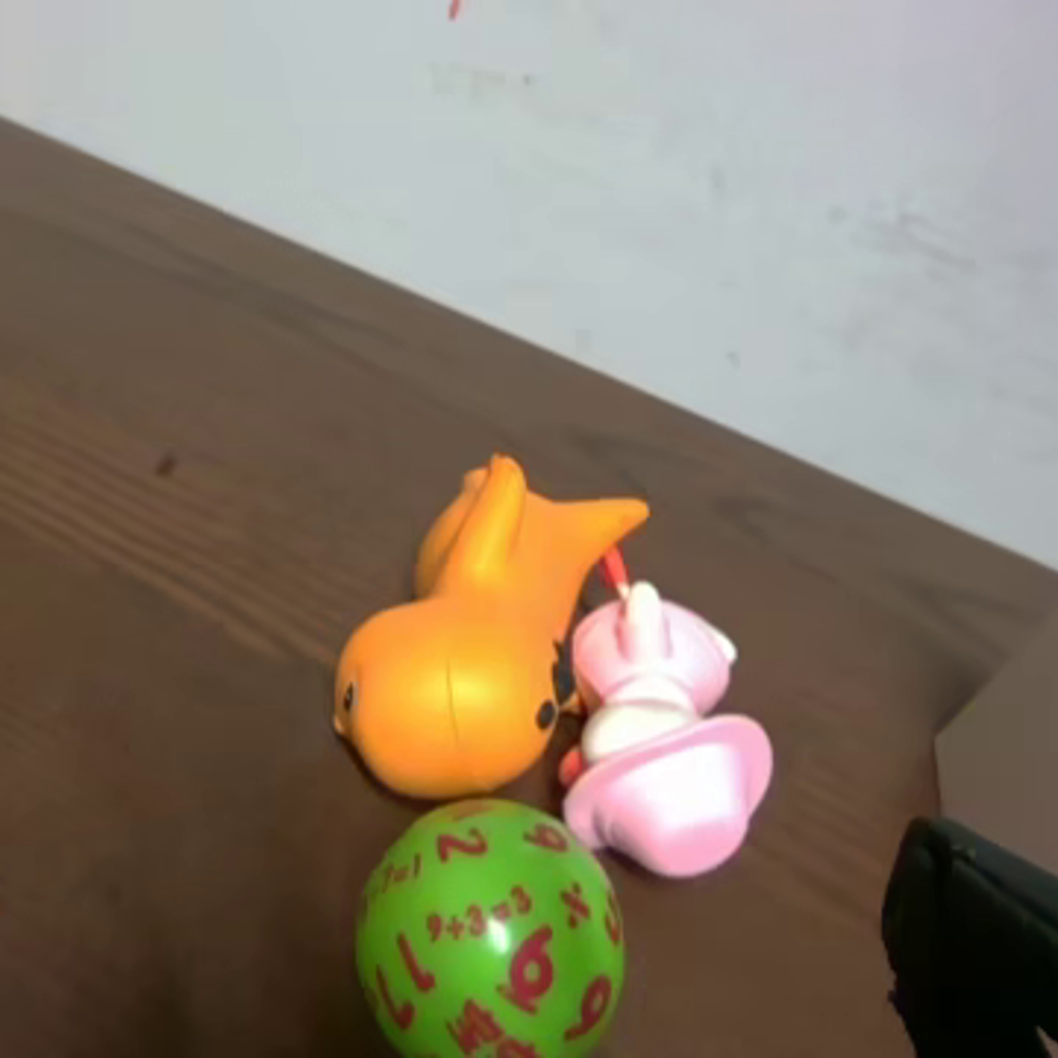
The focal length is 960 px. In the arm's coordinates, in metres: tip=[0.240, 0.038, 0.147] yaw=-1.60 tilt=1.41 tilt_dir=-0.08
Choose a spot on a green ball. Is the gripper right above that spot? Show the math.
Green ball: pixel (492, 959)
Where the gripper would land: below the picture
Error right in the picture ≈ 0.051 m
Error up in the picture ≈ 0.059 m
Picture right, in the arm's axes = (cos(yaw), sin(yaw)) = (cos(-1.60), sin(-1.60)) = (-0.029, -1.000)
Picture up, in the arm's axes = (-sin(yaw), cos(yaw)) = (1.000, -0.029)
Move = error right × picture right + error up × picture up = 0.051 × (-0.029, -1.000) + 0.059 × (1.000, -0.029) = (0.058, -0.053) m
Goal = tip + move = (0.240, 0.038) + (0.058, -0.053) = (0.298, -0.015) m
Distance to move = √(0.058² + (-0.053)²) = 0.079 m
Lined up (within 0.02 m)? 0.079 ≥ 0.02, so no
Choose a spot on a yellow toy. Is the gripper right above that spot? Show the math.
Yellow toy: pixel (448, 706)
Where the gripper would land: below the picture
Error right in the picture ≈ 0.043 m
Error up in the picture ≈ 0.136 m
Picture right, in the arm's axes = (cos(yaw), sin(yaw)) = (cos(-1.60), sin(-1.60)) = (-0.029, -1.000)
Picture up, in the arm's axes = (-sin(yaw), cos(yaw)) = (1.000, -0.029)
Move = error right × picture right + error up × picture up = 0.043 × (-0.029, -1.000) + 0.136 × (1.000, -0.029) = (0.135, -0.047) m
Goal = tip + move = (0.240, 0.038) + (0.135, -0.047) = (0.375, -0.009) m
Distance to move = √(0.135² + (-0.047)²) = 0.143 m
Lined up (within 0.02 m)? 0.143 ≥ 0.02, so no
